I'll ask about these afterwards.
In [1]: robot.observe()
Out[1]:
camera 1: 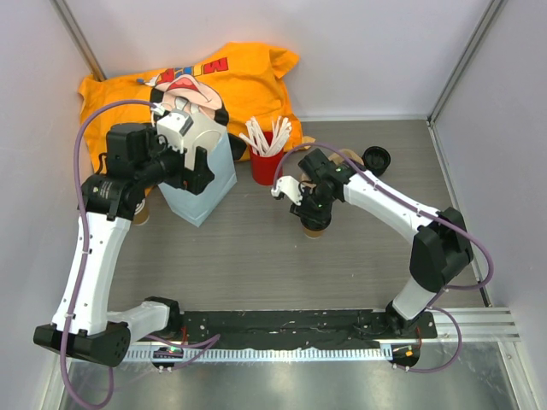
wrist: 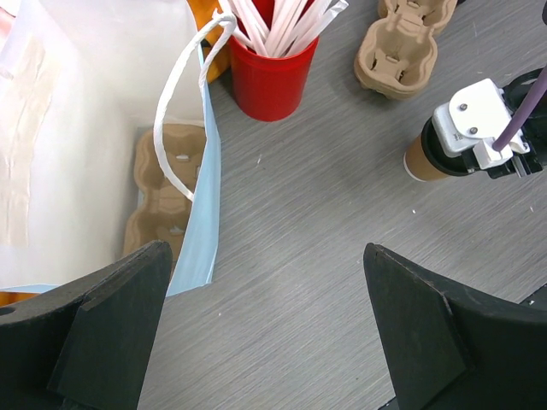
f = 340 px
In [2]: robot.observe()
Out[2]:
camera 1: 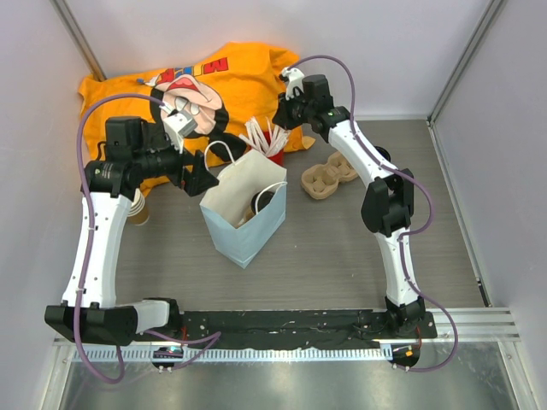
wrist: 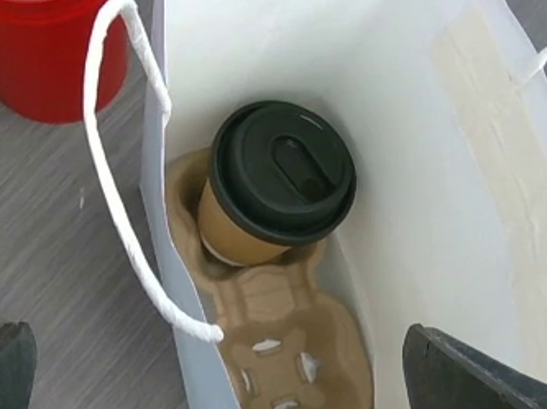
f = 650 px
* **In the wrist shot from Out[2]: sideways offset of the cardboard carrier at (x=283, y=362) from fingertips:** 4 centimetres to the right
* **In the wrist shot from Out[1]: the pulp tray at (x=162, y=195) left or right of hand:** left
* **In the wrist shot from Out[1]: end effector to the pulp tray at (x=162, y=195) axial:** 20 centimetres
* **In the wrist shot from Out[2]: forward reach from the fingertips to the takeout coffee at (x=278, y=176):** 18 centimetres
